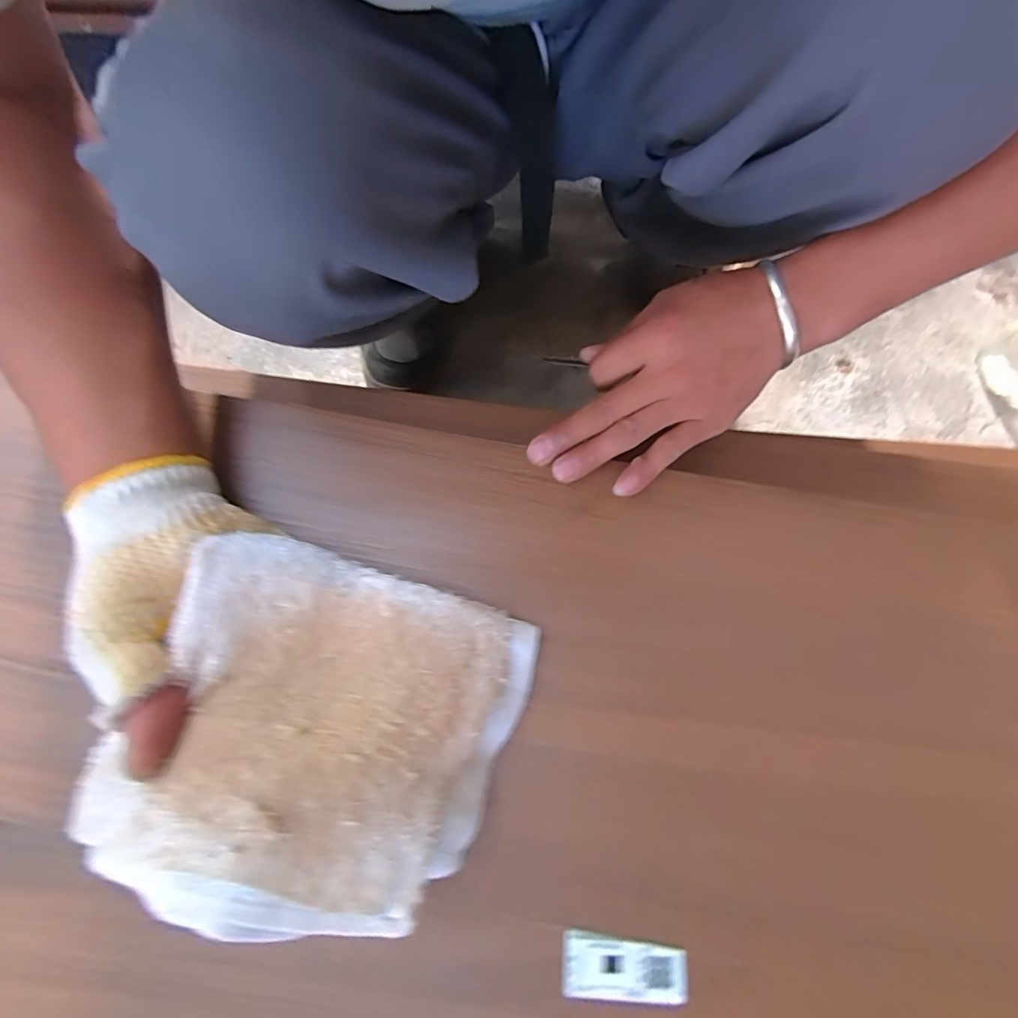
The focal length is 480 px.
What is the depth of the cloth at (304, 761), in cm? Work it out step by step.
Edge pixels: (370, 568), (227, 942)
Physical span ≈ 18.2 cm
Span in the image = sqrt((370 - 227)^2 + (942 - 568)^2) = 400 px
Distance = focal length * physical span / span in the image = 480 * 18.2 / 400 = 21.8 cm
